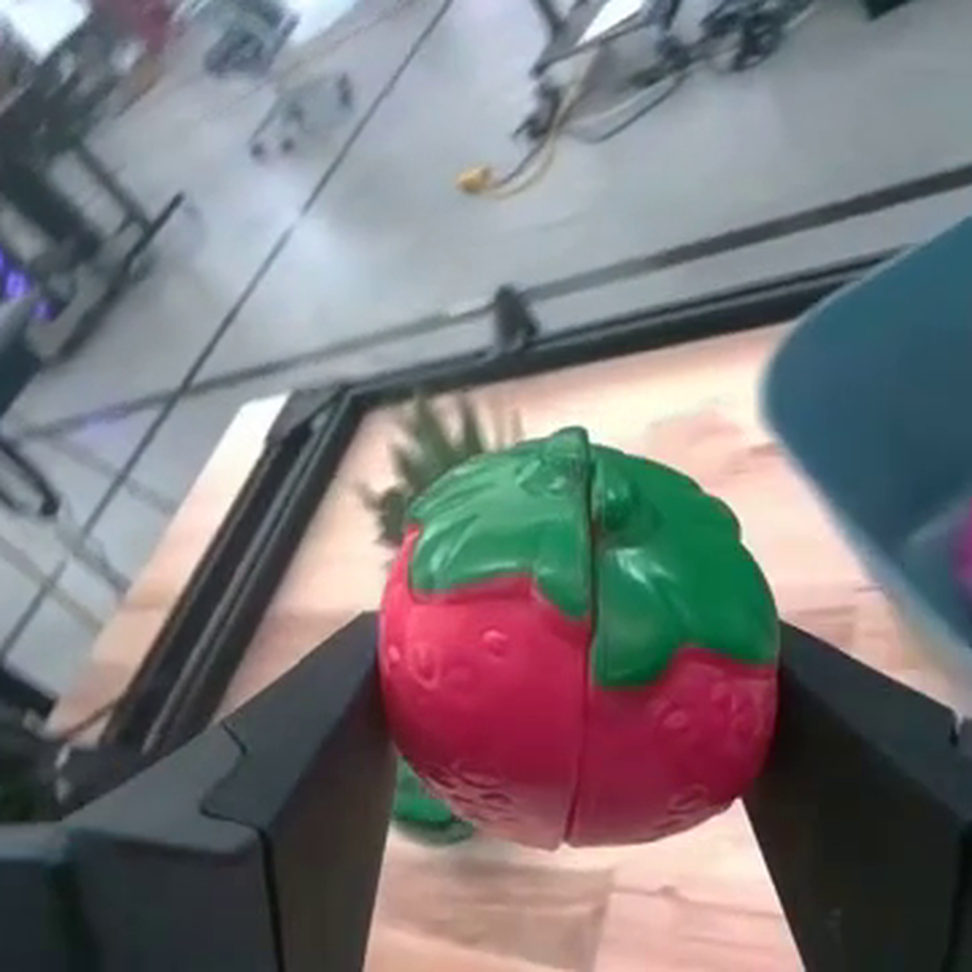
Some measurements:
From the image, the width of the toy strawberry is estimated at 3.8 centimetres.
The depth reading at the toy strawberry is 7.8 centimetres.
